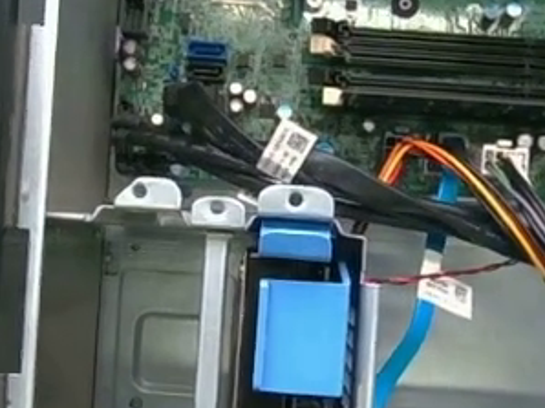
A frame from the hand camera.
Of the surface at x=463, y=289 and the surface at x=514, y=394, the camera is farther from the surface at x=514, y=394.
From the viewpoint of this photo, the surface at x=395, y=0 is 31.0 cm away.
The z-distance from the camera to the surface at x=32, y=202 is 15.8 cm.
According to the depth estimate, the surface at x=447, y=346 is 32.3 cm from the camera.
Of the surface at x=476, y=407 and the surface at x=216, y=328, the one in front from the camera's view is the surface at x=216, y=328.
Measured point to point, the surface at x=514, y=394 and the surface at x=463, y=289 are 9.0 cm apart.
